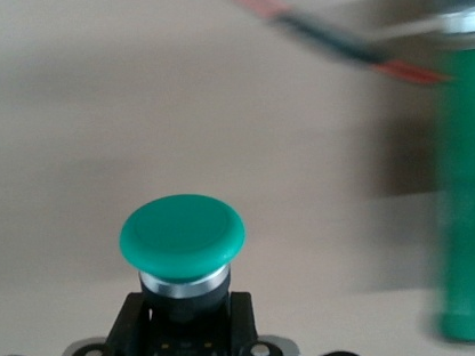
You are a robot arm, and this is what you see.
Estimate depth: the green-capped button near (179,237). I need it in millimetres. 129 millimetres.
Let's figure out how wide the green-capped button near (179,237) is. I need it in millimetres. 36 millimetres.
